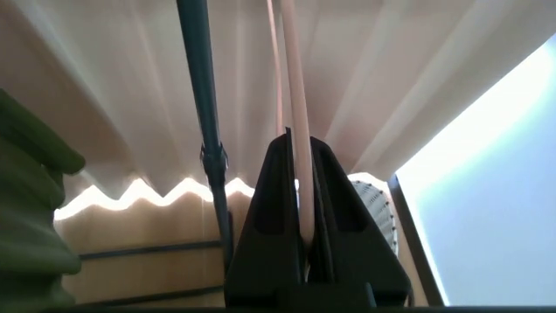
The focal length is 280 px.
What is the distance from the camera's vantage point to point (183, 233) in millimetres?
971

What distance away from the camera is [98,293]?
860mm

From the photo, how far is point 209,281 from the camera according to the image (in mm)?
926

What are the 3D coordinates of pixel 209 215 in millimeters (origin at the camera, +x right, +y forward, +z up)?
(-242, 1014, -209)

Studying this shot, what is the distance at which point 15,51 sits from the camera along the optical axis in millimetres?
406

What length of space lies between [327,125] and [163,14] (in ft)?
1.753

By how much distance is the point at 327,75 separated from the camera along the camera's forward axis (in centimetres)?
63.8

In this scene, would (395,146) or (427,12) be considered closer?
(427,12)

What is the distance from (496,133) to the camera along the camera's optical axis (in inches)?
28.78

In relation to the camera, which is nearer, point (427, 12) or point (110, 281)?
point (427, 12)

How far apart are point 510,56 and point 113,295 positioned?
1232mm

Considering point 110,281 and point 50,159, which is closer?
point 50,159

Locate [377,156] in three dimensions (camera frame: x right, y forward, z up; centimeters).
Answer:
(37.7, 108.2, -0.1)

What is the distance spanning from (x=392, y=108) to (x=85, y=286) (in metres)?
1.057

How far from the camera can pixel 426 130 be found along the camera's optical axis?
2.926 feet

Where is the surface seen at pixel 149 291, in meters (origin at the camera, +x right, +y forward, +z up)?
(-0.402, 0.885, -0.422)

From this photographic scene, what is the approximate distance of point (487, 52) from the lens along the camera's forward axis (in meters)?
0.635

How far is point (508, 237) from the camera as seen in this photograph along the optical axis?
0.718 meters

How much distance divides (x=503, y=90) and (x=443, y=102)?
0.131 m

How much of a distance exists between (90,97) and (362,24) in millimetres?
520
